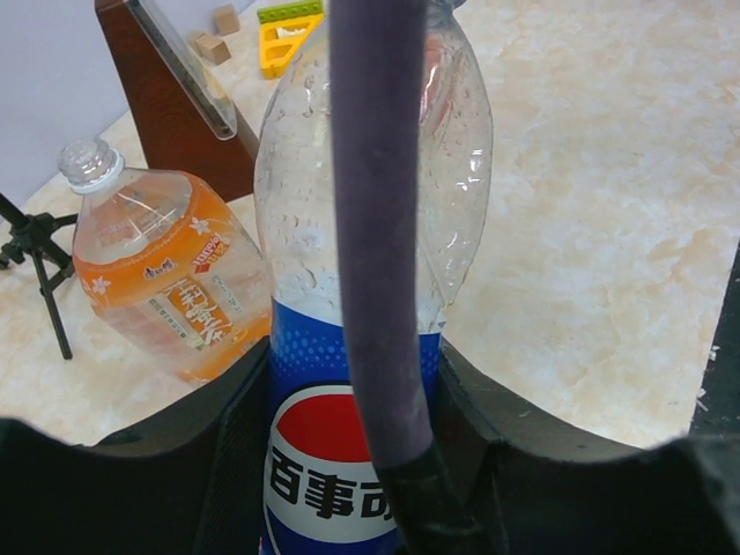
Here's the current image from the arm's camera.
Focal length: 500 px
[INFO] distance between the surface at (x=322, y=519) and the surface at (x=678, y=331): 318mm.
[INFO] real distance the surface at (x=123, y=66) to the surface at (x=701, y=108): 504mm.
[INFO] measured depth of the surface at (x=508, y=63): 555mm.
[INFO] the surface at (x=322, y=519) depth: 105mm.
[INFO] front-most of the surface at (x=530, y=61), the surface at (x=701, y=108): The surface at (x=701, y=108).
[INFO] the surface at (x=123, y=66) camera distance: 401mm.
